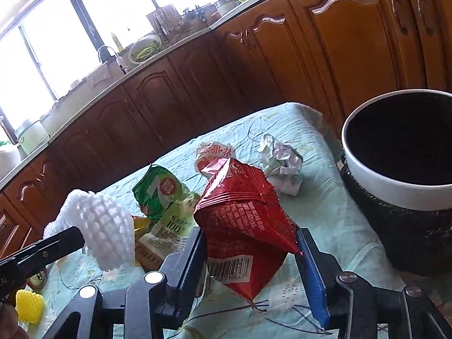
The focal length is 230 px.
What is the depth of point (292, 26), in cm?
75.6
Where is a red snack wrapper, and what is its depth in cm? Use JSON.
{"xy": [242, 219], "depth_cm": 11.3}
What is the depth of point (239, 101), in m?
1.67
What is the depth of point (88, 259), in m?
0.35
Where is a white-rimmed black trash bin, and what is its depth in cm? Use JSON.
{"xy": [419, 150], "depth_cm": 28.8}
